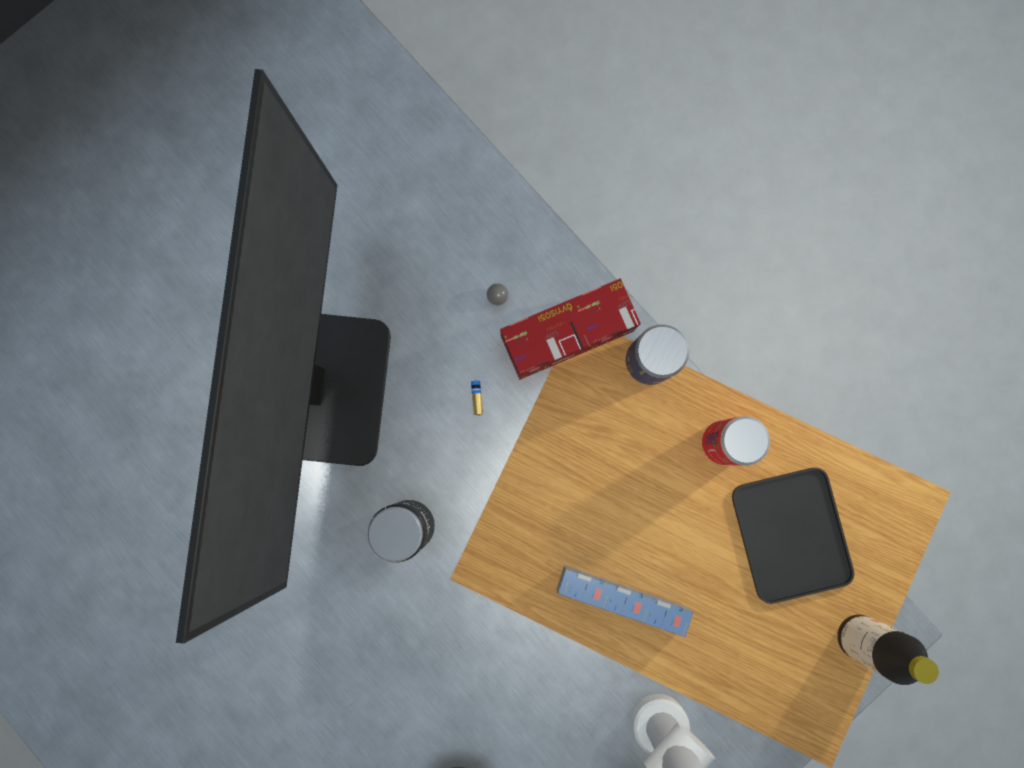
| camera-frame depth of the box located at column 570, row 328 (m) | 1.2 |
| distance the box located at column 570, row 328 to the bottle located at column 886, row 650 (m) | 0.6 |
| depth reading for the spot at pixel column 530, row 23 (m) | 2.1 |
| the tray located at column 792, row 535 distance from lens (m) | 1.2 |
